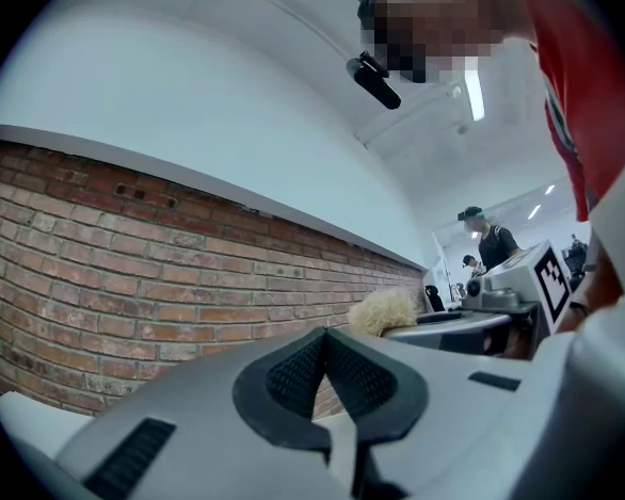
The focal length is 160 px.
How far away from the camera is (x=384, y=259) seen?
58.70 inches

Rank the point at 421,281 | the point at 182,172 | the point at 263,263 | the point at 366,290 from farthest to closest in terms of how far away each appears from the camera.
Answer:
the point at 421,281 > the point at 366,290 > the point at 263,263 > the point at 182,172

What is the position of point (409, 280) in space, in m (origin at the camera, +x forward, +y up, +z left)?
(1.884, -0.410, -1.259)

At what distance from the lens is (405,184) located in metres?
2.974

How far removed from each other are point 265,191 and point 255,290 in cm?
38.1

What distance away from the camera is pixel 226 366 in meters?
0.063

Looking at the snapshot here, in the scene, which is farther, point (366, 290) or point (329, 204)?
point (366, 290)

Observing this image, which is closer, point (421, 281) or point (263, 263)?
point (263, 263)

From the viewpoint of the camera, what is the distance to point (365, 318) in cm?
12.5

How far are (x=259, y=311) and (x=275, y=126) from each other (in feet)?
3.020

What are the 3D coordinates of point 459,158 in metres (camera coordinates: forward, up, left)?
(2.159, 1.792, -2.807)

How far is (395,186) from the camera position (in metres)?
2.265

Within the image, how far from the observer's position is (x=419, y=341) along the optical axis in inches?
3.71

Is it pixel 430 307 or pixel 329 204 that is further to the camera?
pixel 430 307

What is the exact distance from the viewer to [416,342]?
0.312 ft

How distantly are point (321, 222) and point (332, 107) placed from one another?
174.8cm

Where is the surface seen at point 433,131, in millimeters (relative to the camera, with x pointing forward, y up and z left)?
(1808, 1892, -1888)

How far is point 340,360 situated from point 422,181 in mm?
3862

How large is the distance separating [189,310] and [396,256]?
1.587 meters

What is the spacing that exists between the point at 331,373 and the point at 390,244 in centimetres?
141.7

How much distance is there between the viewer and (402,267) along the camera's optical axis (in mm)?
1838

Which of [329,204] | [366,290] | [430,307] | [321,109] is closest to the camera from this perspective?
[329,204]

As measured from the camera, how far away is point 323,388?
2.122ft
